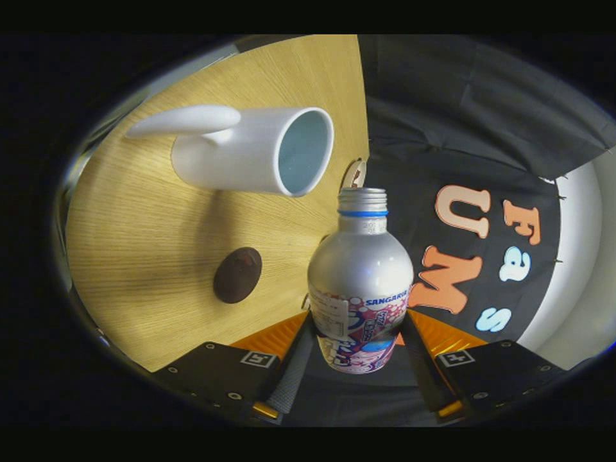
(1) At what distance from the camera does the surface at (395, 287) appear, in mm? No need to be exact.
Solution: 100 millimeters.
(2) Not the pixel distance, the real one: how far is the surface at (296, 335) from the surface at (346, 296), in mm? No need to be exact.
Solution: About 43 millimeters.
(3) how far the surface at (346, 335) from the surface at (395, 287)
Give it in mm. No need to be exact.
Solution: ~48 millimeters
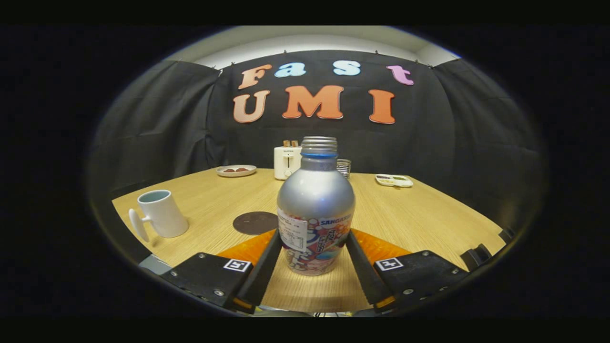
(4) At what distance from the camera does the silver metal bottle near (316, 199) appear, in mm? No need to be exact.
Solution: 107 millimeters.
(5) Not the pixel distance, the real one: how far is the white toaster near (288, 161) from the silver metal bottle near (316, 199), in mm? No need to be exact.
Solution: About 601 millimeters.
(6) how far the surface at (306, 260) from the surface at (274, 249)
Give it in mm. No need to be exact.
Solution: ~36 millimeters
